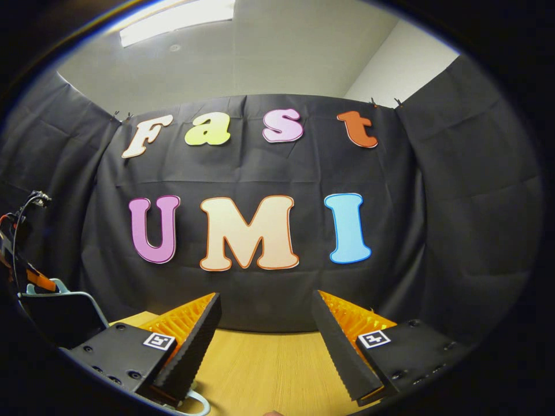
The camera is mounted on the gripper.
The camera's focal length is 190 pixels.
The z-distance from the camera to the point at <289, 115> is 84.2 cm.
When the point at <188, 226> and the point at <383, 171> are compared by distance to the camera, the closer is the point at <188, 226>.
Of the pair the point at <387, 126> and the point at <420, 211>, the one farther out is the point at <387, 126>.
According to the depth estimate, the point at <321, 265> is 65.8 cm from the camera.
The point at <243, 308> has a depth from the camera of 60.8 cm.
